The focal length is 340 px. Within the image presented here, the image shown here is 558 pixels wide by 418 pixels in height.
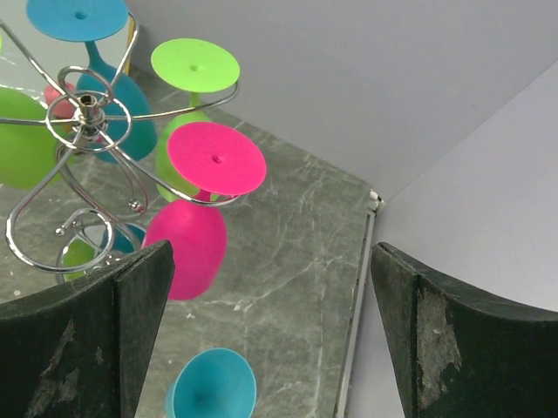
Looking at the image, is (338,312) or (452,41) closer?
(452,41)

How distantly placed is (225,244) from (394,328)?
237 millimetres

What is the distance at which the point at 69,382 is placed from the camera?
7.7 cm

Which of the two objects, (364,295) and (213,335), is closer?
(213,335)

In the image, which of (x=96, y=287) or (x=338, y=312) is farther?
(x=338, y=312)

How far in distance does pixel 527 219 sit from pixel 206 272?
37.4 cm

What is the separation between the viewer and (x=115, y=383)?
0.320 ft

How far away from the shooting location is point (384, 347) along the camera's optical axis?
1.820 feet

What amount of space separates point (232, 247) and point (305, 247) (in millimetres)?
141

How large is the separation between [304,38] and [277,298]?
439 millimetres

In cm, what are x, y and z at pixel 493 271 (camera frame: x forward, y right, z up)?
(41.5, 25.4, -7.9)

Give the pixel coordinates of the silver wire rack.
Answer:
(87, 113)

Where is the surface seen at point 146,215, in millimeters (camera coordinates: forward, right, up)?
(569, -231, -15)

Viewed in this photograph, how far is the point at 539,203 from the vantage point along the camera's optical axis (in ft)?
1.306

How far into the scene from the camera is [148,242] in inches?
12.27

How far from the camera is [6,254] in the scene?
1.540 ft

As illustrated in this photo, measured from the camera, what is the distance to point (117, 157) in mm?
278

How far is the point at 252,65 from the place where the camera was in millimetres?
642
